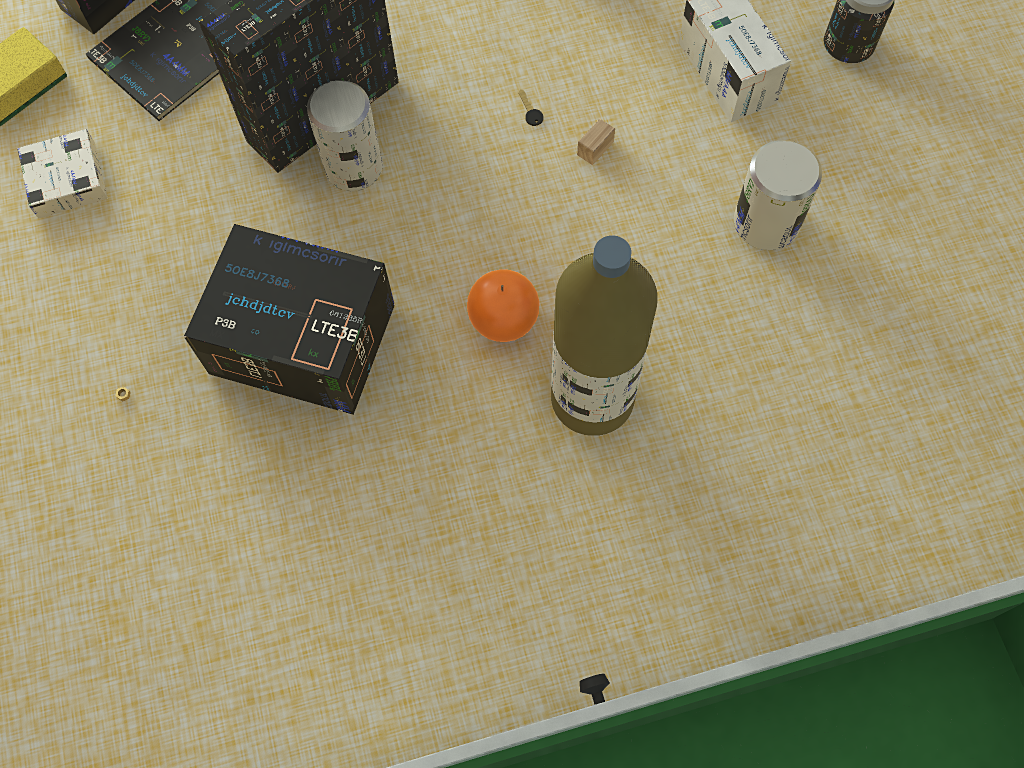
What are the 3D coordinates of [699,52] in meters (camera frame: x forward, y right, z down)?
(1.322, 0.218, -0.385)

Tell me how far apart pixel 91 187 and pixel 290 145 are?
0.225 m

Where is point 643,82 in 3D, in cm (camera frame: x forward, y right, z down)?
(134.5, 15.6, -35.7)

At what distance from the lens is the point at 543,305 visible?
1.235 meters

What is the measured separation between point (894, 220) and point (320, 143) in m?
0.639

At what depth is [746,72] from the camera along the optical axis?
125.4 cm

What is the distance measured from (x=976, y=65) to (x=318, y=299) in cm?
82.7

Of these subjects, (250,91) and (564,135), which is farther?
(564,135)

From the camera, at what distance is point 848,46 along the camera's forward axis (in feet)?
4.329

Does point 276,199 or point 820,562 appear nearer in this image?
point 820,562

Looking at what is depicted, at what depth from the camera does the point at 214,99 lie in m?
1.345

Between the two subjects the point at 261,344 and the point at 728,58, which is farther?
the point at 728,58

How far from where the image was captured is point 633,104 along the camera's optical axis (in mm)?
1334

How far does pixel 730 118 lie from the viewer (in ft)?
4.322

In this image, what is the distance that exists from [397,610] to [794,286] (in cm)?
54.8

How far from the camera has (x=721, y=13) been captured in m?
1.286

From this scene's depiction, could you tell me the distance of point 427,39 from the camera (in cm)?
137.4
